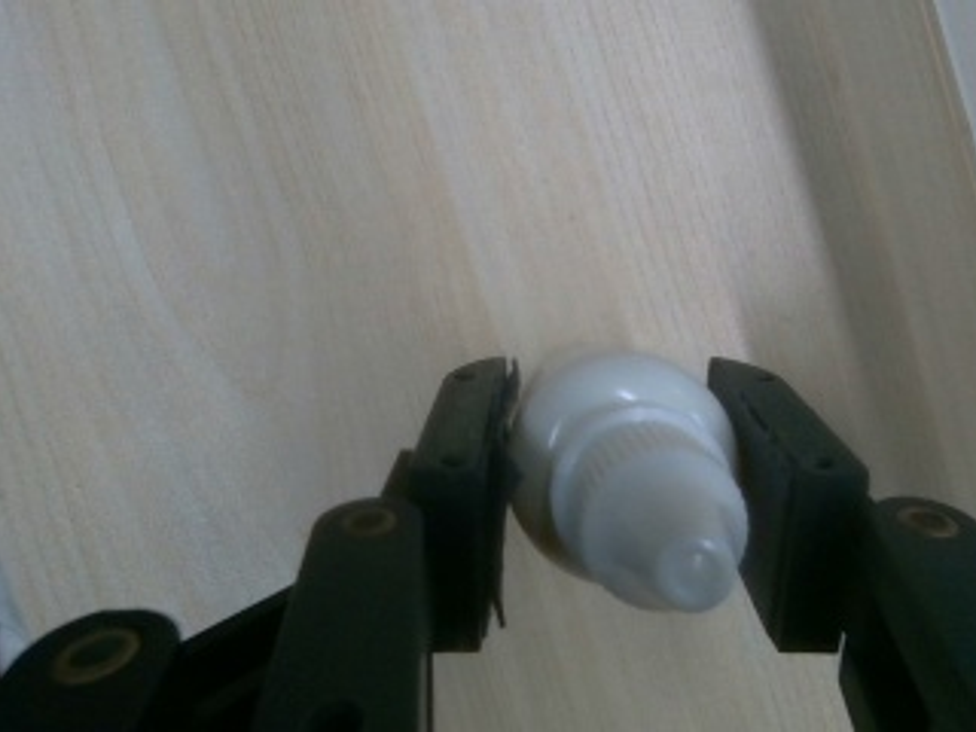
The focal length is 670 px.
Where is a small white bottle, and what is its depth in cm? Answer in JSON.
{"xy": [629, 498], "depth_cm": 7.2}
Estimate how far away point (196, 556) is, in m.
0.132
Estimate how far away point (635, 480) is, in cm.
7.3
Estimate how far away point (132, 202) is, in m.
0.126
